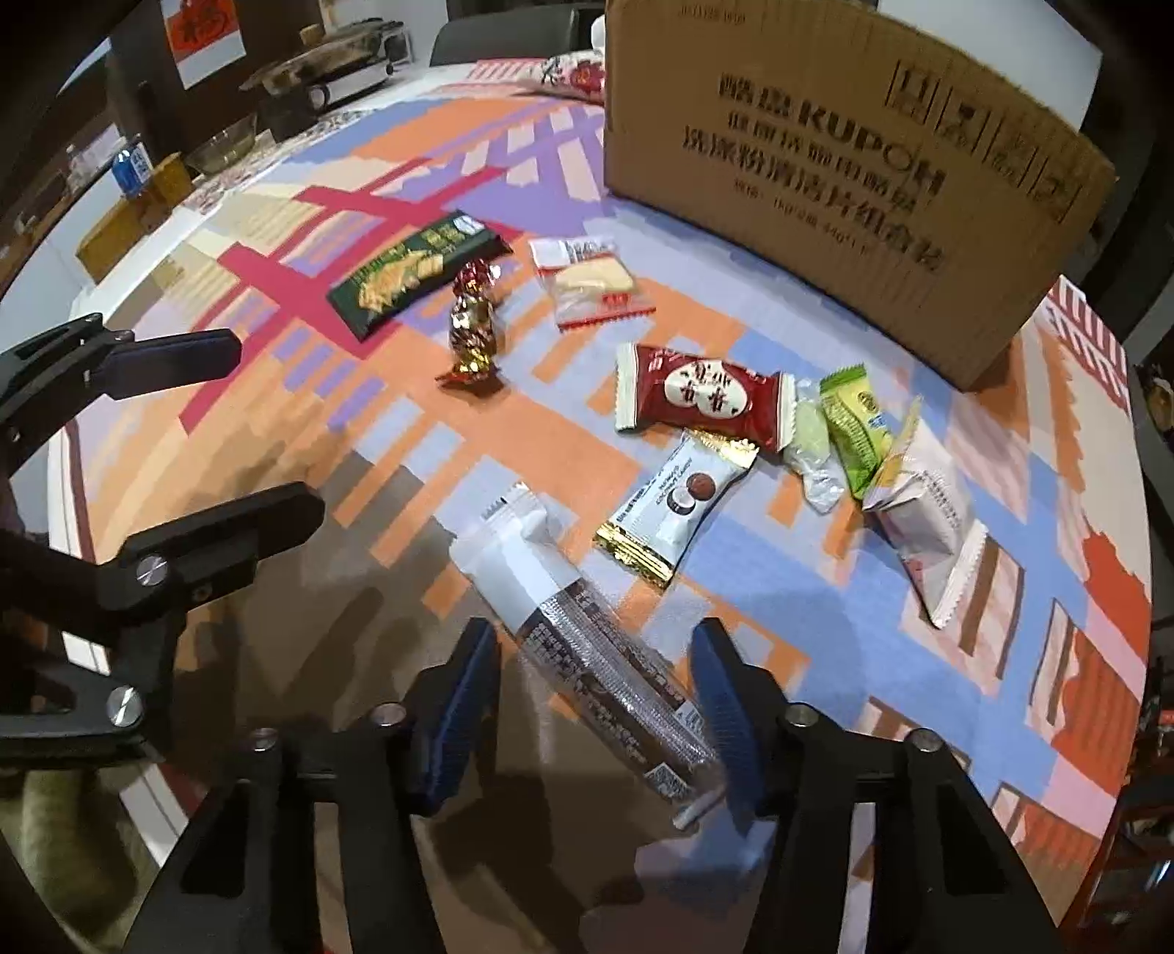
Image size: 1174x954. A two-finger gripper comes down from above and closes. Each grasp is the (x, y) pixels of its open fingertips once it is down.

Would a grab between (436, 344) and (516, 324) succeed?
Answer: Yes

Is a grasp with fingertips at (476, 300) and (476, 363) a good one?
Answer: No

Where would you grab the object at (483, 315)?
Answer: [[431, 338], [523, 321]]

